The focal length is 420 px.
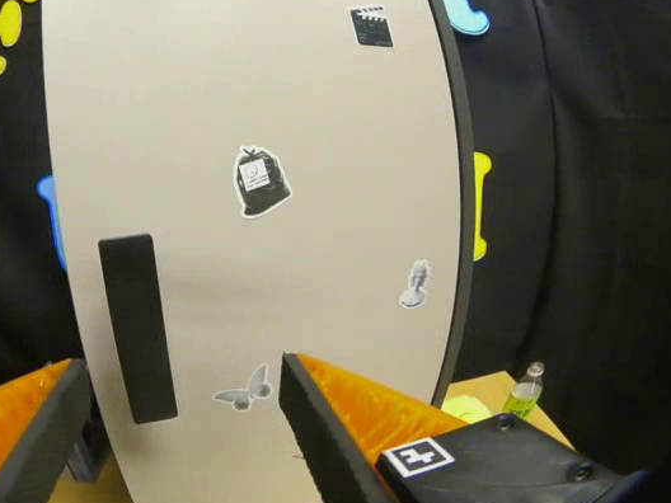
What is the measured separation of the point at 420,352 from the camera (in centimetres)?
41.2

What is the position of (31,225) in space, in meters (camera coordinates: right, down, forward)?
(-0.645, -0.048, 0.721)

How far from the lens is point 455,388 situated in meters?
0.908

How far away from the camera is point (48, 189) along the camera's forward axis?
709mm

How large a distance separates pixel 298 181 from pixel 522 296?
1.015m

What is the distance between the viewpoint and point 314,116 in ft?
0.943

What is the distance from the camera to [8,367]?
0.785 metres

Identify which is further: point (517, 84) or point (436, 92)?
point (517, 84)

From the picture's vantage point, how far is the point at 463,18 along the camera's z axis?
848 millimetres

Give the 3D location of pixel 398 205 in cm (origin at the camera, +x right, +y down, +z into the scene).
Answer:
(5.4, -4.2, 34.7)

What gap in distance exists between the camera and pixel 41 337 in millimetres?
789

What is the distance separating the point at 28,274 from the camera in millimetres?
742

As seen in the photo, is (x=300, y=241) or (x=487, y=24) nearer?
(x=300, y=241)

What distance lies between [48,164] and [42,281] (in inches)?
12.13

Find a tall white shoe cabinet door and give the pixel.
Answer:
(247, 137)

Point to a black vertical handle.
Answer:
(137, 329)

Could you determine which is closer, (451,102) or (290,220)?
(290,220)

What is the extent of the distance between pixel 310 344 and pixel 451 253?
0.167 m

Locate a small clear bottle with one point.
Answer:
(525, 389)

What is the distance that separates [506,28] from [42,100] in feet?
3.810
